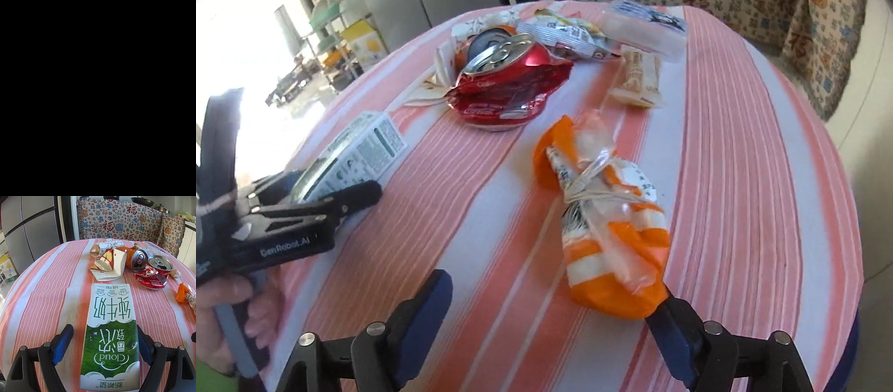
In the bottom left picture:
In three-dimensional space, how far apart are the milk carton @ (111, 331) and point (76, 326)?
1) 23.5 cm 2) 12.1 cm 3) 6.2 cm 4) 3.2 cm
3
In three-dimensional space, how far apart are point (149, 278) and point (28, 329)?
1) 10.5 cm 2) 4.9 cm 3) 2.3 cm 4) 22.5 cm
4
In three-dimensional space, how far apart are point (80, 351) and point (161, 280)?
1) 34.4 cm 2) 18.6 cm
2
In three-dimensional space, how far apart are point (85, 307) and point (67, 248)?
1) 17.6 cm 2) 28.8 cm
2
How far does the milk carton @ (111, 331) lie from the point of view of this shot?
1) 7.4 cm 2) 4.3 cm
1
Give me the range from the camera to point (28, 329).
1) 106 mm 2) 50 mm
1
